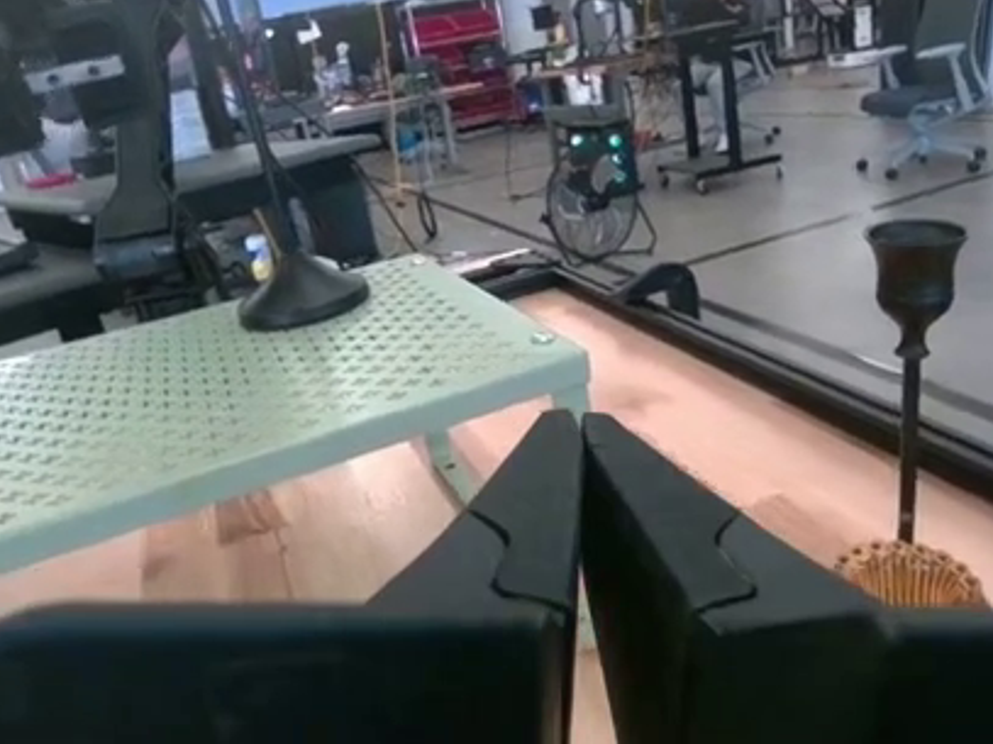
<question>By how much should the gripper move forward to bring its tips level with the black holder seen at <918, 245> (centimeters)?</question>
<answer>15.3 centimeters.</answer>
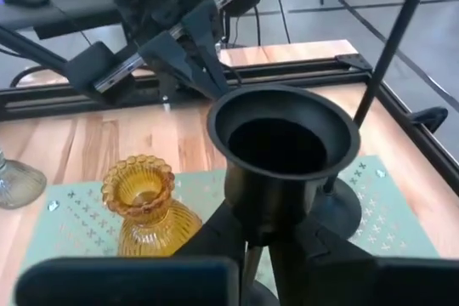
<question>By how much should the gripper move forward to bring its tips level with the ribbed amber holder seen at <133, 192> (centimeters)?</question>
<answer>3.5 centimeters.</answer>
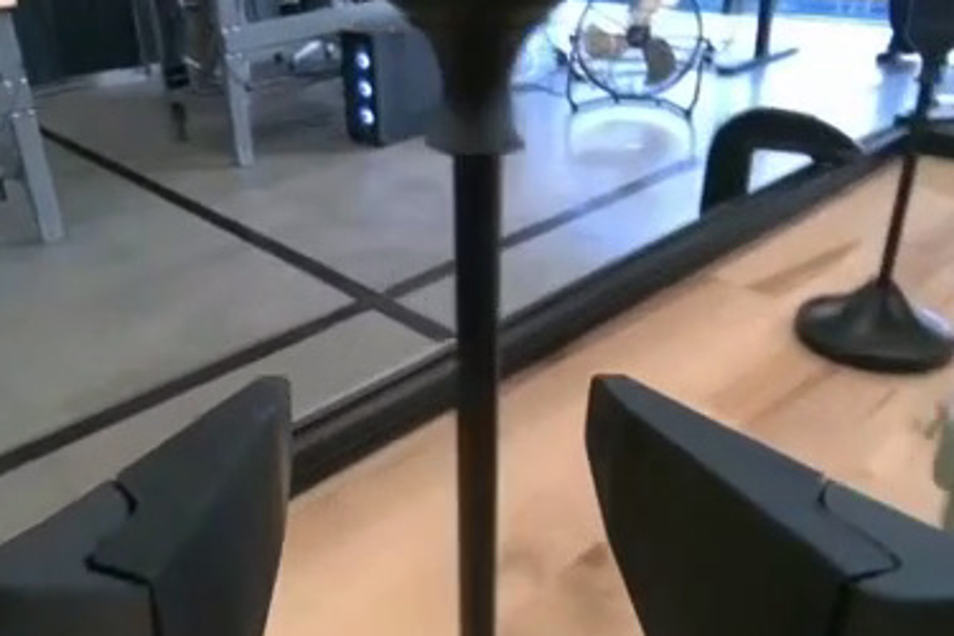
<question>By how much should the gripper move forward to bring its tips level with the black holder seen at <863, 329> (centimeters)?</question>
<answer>27.5 centimeters.</answer>
